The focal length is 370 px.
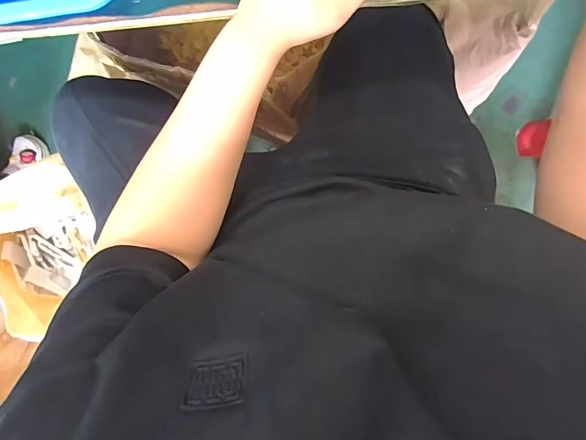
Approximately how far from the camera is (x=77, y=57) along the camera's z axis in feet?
2.802

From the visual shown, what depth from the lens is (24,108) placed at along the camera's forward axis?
1057 millimetres

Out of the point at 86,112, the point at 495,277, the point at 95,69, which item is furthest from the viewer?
the point at 95,69

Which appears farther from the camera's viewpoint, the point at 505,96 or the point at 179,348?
the point at 505,96

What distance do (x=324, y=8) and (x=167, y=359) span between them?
0.921 ft

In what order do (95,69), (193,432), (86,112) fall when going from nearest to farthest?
(193,432)
(86,112)
(95,69)

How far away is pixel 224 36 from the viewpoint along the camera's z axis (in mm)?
313

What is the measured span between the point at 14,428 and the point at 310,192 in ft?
0.983

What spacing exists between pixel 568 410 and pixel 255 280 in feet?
0.619

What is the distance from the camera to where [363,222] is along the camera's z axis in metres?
0.340

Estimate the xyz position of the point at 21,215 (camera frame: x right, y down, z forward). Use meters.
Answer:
(-0.508, -0.009, 0.645)

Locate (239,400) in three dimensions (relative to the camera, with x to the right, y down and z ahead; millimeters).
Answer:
(-30, 96, 209)

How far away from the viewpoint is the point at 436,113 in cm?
49.7

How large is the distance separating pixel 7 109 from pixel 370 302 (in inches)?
51.74

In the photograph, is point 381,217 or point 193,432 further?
point 381,217

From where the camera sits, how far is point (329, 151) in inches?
20.23

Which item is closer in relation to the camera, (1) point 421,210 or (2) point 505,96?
(1) point 421,210

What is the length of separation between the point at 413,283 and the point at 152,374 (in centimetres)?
18.7

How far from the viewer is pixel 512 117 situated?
1034mm

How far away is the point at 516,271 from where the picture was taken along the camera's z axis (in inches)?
10.55

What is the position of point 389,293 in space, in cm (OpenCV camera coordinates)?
(6.8, 5.1, 28.1)

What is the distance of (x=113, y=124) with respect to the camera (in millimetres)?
464

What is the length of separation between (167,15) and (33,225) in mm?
536
